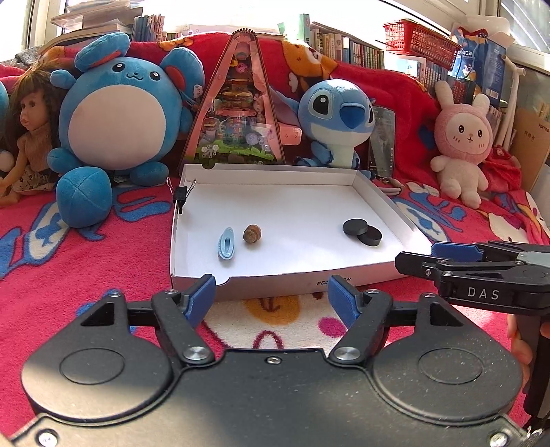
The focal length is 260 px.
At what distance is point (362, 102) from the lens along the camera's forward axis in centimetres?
38.4

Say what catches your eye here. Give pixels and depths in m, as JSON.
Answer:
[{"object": "brown nut", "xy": [252, 234], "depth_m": 0.280}, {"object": "triangular display case", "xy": [237, 110], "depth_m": 0.378}, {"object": "black binder clip", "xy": [180, 199], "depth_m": 0.283}, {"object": "light blue hair clip", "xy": [226, 242], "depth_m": 0.274}, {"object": "pink rabbit plush", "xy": [462, 144], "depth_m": 0.471}, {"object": "shallow white cardboard tray", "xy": [385, 203], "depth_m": 0.376}]

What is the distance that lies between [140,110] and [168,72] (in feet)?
0.29

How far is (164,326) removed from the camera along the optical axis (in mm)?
72

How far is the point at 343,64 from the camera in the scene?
470mm

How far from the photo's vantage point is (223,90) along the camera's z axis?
35.6cm

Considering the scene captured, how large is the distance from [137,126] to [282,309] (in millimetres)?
296

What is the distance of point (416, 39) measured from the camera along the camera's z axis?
1.495 feet

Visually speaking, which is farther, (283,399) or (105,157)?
(105,157)

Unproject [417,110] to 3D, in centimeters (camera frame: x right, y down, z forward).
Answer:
(35.1, -25.8, 51.3)

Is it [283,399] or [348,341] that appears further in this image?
[348,341]

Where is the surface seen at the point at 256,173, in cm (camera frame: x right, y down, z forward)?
(-2.7, -6.8, 40.2)

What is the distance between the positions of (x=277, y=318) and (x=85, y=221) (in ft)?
0.81

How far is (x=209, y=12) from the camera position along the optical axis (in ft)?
1.68

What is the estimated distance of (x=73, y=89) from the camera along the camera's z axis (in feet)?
0.81

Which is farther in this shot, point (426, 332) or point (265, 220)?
point (265, 220)

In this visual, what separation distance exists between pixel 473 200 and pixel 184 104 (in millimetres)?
642

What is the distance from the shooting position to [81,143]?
27.1 cm
